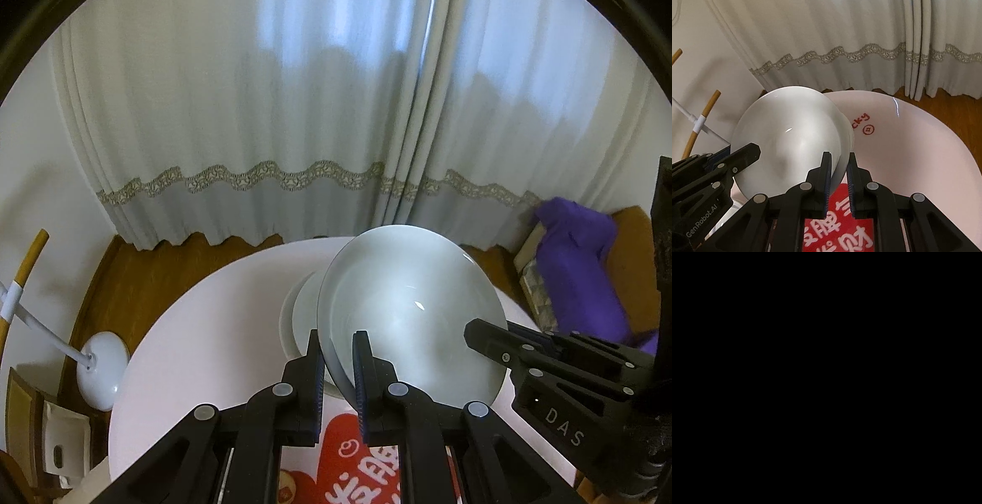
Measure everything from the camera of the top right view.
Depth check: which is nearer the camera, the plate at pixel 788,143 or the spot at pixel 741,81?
Pretty sure it's the plate at pixel 788,143.

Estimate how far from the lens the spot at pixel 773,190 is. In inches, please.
Close to 5.6in.

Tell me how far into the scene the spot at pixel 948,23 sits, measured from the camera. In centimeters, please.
It's roughly 44.3cm from the lens.

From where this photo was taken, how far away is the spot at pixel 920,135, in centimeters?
22.9cm or so.

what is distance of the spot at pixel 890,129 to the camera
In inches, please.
10.1in or so.

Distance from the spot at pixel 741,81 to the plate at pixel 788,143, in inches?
Approximately 61.7in.

